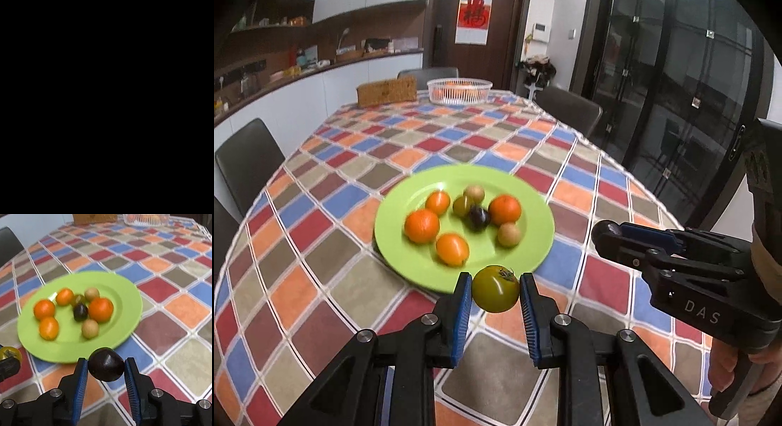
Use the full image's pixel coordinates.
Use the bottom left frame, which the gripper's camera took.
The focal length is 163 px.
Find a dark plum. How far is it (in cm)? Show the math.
Pixel: (106, 365)
Opposite edges: (94, 377), (116, 353)
Size in the image = √((116 - 94)² + (377 - 353)²) = 33 px
Real size ≈ 2.5 cm
Distance = focal length × real size / size in the image = 163 × 2.5 / 33 = 12.3 cm
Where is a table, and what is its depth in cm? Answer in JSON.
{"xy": [195, 308], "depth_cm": 25.6}
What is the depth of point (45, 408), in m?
0.065
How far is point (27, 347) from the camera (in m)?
0.216
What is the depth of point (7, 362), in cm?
12.1
